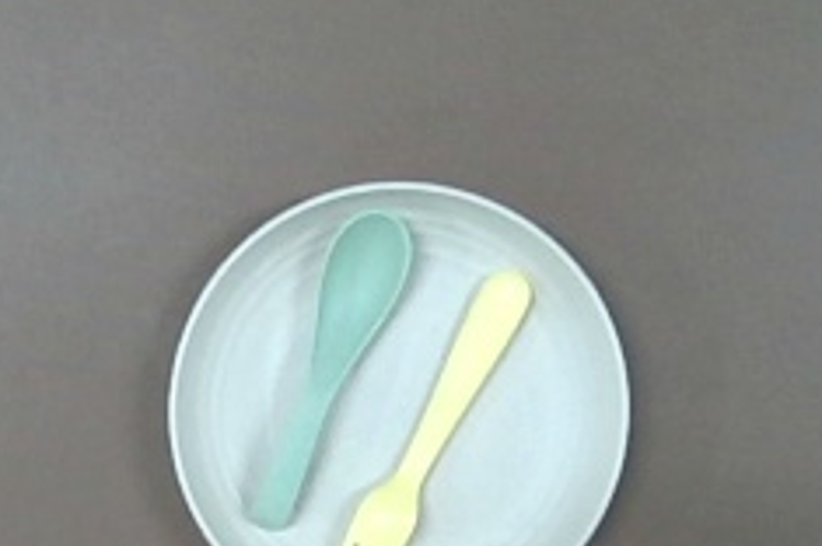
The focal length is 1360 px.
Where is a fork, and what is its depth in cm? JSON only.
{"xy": [435, 425], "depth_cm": 60.6}
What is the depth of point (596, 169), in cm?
59.9
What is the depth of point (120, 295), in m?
0.614
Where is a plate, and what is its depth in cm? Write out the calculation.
Position in the image: (547, 477)
Edges: (169, 411), (627, 411)
Size in pixels = 627 − 169 = 458 px
True size ≈ 20.3 cm
Depth = focal length × true size / size in pixels = 1360 × 20.3 / 458 = 60.3 cm
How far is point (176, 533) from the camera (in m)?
0.625
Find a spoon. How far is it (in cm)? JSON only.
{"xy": [330, 355], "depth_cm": 60.0}
